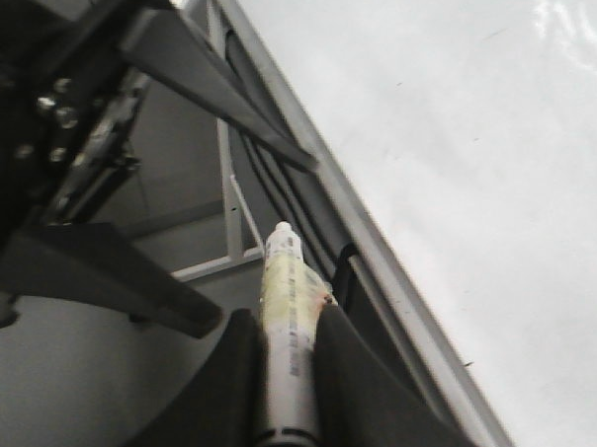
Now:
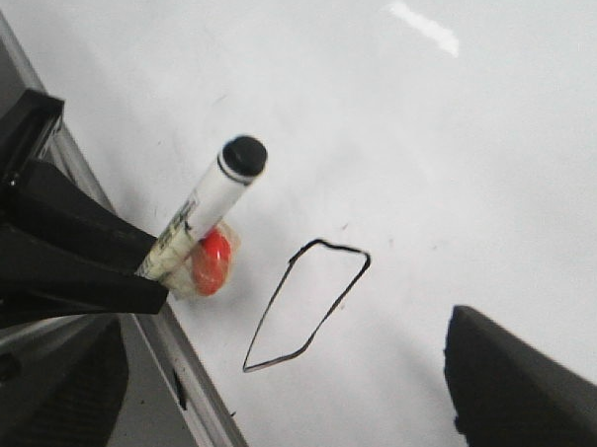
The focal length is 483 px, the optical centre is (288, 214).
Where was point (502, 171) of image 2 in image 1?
out of view
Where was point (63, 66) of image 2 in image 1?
[283, 12]
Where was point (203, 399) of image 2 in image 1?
[432, 346]
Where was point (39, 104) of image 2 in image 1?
moved
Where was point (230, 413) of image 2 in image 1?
[464, 364]
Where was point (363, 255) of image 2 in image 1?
out of view
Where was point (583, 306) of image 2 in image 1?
out of view
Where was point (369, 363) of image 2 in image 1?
out of view
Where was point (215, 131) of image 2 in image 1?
[480, 67]
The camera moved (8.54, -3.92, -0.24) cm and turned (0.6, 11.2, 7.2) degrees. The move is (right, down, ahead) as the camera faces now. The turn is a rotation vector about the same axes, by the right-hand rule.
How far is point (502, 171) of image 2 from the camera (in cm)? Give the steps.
In image 1: out of view, so can't triangulate
Depth ≈ 18.4 cm
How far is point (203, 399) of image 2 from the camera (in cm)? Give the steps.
In image 1: (432, 346)
Lens distortion: small
Without the rotation = (432, 346) rotated by (-0.6, -11.2, -7.2) degrees = (349, 333)
Parallax in x = 349 − 203 = 146 px
Pixels from centre = 349 − 288 = 61 px
Depth = (focal length × move right − pixels from centre × move ahead) / parallax = (483 × 8.54 − 61 × (-0.24)) / 146 = (4124.82 − (-14.64)) / 146 = 4139.46 / 146 = 28.4 cm
